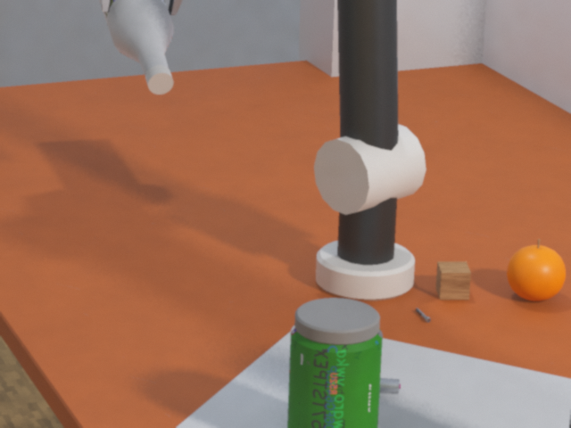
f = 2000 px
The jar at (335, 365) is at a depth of 180 centimeters.
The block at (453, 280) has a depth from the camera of 221 centimeters.
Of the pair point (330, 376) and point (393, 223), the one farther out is point (393, 223).
